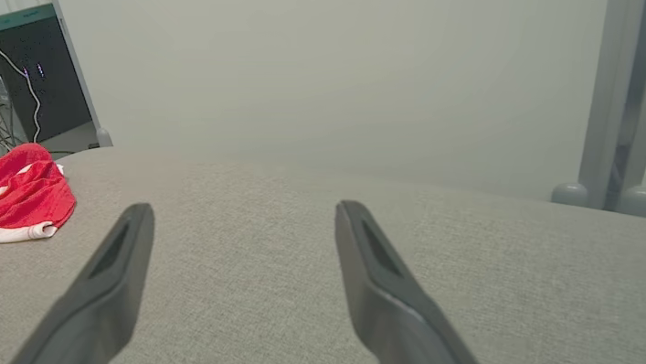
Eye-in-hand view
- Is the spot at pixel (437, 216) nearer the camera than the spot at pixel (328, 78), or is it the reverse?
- The spot at pixel (437, 216)
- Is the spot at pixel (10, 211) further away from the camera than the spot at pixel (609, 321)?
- Yes
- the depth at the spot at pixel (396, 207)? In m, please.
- 0.396 m
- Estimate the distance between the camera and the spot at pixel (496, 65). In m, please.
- 0.609 m
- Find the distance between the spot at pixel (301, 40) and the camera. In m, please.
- 0.705 m
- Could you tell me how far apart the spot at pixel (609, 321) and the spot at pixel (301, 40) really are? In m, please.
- 0.555 m
